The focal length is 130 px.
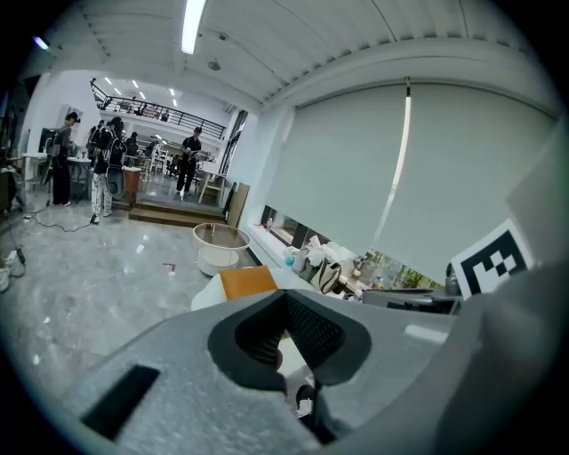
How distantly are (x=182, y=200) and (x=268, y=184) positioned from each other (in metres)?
2.129

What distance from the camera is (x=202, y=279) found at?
1200 millimetres

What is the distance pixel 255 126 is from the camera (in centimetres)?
271.1

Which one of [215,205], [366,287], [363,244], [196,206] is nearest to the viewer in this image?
[363,244]

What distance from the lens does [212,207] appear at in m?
2.894

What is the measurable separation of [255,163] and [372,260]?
237.5 centimetres

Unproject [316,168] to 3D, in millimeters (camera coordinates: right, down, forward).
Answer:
(379, -664, 1500)

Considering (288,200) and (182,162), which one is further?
(182,162)

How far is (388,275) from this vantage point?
3.633 feet

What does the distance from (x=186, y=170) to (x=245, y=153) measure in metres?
1.729

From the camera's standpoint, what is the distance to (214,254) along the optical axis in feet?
4.118

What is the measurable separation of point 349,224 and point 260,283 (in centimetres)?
89.4

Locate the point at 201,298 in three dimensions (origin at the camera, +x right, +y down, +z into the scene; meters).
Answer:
(-0.544, 0.488, 0.740)

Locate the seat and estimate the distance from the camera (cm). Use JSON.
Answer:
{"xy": [206, 302], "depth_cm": 72.2}

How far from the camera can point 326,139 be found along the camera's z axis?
4.676ft

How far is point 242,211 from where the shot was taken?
8.014 feet

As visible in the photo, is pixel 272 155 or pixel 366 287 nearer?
pixel 366 287

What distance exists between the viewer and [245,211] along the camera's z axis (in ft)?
7.673

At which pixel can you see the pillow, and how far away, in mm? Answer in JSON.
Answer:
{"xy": [248, 281], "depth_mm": 920}
